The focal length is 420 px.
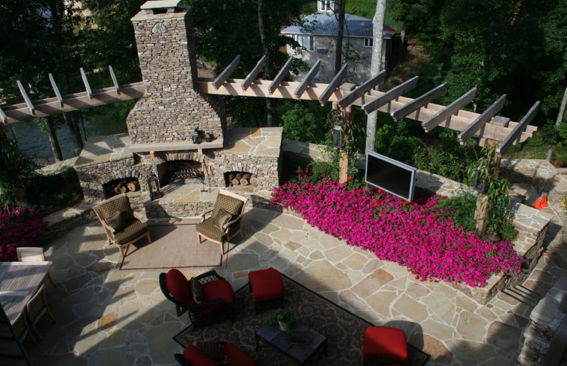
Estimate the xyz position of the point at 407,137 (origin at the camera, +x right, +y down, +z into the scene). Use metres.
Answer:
(3.71, -1.35, 12.58)

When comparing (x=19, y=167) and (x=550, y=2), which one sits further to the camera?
(x=550, y=2)

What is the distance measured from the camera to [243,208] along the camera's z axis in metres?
9.88

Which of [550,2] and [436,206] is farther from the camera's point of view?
[550,2]

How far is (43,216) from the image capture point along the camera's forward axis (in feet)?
34.7

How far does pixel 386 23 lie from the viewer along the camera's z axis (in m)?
30.0

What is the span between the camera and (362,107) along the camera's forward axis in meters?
9.13

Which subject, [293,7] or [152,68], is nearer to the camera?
[152,68]

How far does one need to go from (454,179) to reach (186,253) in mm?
7495

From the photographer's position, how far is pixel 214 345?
6.24 metres

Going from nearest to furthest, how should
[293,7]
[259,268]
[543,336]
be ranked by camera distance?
[543,336] < [259,268] < [293,7]

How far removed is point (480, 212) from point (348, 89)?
3.94 meters

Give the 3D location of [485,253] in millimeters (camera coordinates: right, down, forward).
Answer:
(4043, 1418, 8451)

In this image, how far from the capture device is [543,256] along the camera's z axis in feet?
32.2

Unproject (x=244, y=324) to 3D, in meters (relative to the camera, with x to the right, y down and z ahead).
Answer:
(-0.72, 2.62, 7.78)

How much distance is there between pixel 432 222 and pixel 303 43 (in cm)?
2179

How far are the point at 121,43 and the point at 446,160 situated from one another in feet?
37.6

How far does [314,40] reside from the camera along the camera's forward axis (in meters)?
28.2

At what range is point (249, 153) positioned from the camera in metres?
11.0

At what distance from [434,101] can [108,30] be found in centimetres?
1535

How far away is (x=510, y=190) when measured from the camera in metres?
12.7

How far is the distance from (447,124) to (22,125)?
74.2 ft

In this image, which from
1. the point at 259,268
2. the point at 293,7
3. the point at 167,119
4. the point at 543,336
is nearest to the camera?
the point at 543,336
